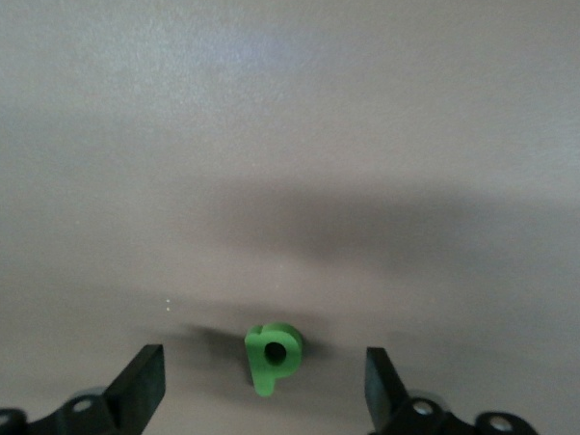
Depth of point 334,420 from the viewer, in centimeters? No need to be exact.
About 18 cm from the camera.
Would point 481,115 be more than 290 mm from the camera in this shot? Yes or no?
no
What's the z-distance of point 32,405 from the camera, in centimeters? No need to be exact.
It's roughly 19 cm from the lens.
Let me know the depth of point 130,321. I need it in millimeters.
Roughly 176 mm.
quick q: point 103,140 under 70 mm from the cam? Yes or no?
no
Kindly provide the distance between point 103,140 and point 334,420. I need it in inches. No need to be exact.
About 7 in apart.
